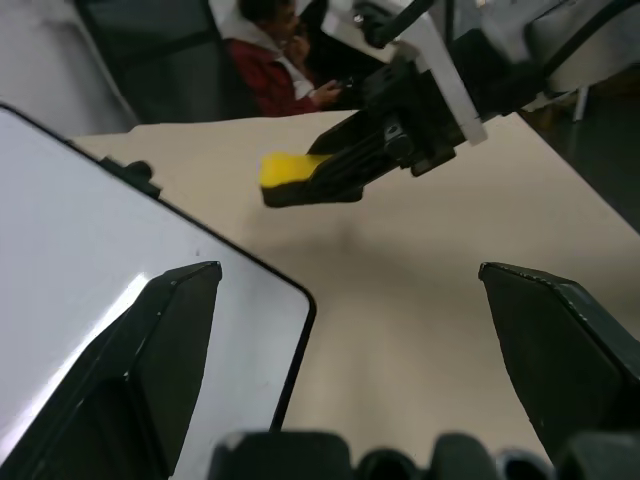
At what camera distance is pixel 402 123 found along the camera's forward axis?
0.216 metres

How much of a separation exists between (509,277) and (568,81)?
0.547 feet

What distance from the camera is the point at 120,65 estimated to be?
2.908 feet

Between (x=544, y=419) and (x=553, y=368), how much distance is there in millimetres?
10

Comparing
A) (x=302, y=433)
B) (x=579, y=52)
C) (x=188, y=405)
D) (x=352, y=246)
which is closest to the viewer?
(x=302, y=433)

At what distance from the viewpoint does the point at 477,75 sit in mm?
205

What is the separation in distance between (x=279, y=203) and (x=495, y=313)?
18.5cm

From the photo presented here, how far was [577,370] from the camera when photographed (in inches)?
2.60

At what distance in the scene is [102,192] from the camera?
217 millimetres

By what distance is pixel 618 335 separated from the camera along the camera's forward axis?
0.063m

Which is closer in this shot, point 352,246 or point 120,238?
point 120,238

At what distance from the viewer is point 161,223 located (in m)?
0.226

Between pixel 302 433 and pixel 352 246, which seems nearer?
pixel 302 433

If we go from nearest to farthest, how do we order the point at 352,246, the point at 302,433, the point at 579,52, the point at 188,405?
the point at 302,433, the point at 188,405, the point at 579,52, the point at 352,246

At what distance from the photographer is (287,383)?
205 millimetres

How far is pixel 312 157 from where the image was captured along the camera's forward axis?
26.7 centimetres

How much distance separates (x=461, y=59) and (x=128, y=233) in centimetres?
19.8

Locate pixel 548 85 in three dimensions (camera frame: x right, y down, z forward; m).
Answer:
(0.119, -0.083, 0.205)

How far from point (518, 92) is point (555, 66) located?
0.020m

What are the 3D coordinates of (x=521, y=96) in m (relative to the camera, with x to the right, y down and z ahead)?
(0.107, -0.078, 0.208)

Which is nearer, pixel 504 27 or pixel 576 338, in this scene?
pixel 576 338

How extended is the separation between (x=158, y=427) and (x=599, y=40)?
23.5 cm

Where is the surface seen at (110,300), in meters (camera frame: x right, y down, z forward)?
(-0.097, 0.027, 0.181)
